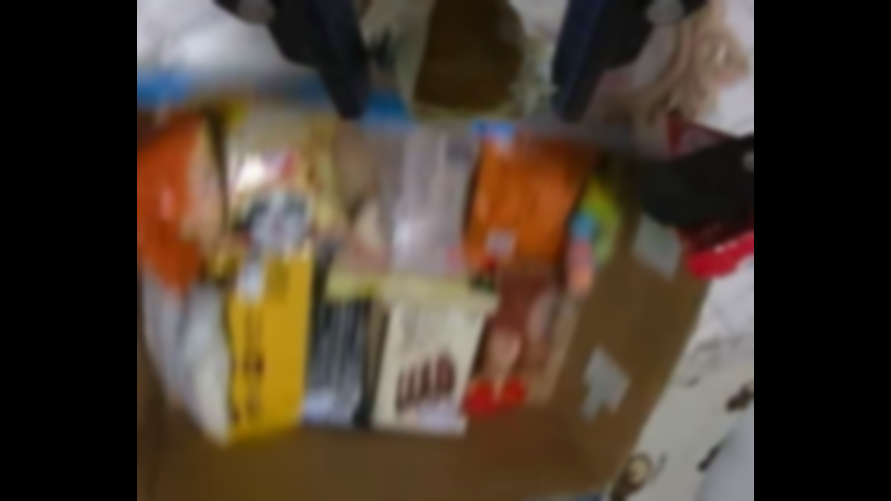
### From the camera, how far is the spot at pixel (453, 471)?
approx. 321 mm

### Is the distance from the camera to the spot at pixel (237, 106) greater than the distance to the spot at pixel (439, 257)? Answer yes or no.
no

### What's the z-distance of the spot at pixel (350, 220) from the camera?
approx. 269 mm

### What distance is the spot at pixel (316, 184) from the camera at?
approx. 245 mm

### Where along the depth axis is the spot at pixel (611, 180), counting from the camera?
approx. 284 mm

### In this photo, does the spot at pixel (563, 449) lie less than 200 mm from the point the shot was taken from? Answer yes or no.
no

